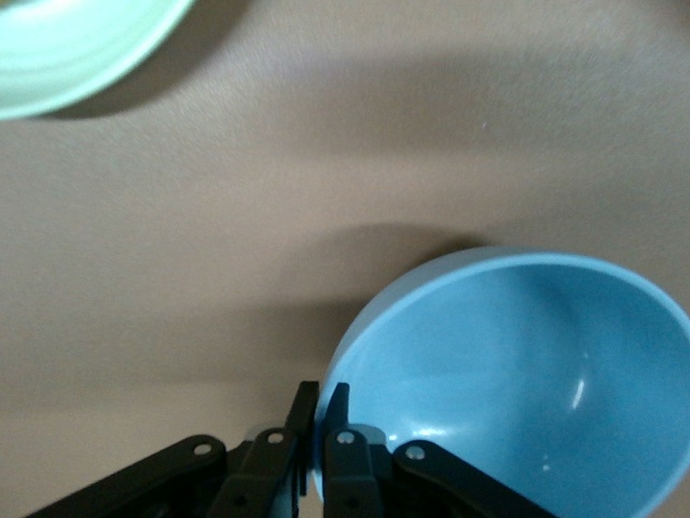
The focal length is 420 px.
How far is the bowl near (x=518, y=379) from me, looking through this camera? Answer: approx. 193 millimeters
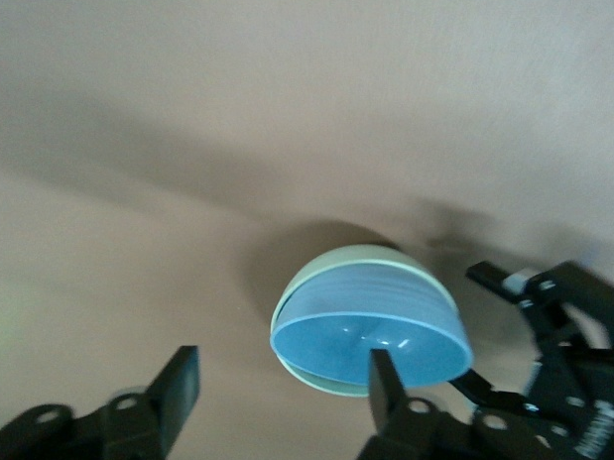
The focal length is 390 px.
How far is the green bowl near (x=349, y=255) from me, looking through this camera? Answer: approx. 271 millimeters
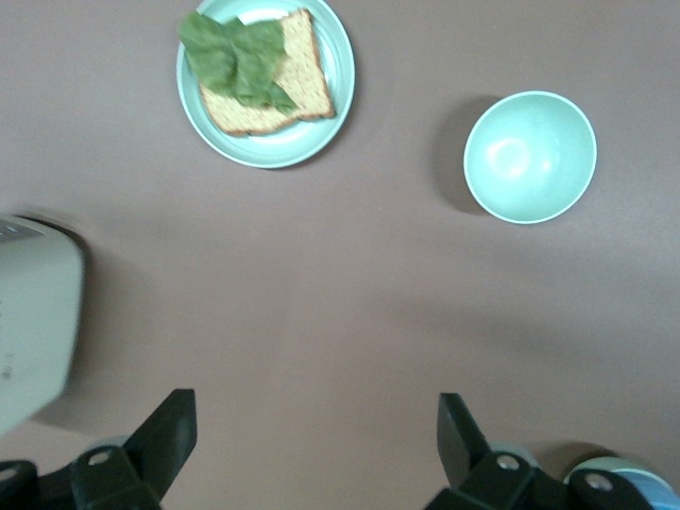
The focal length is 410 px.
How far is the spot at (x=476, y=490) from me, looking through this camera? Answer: approx. 91 millimeters
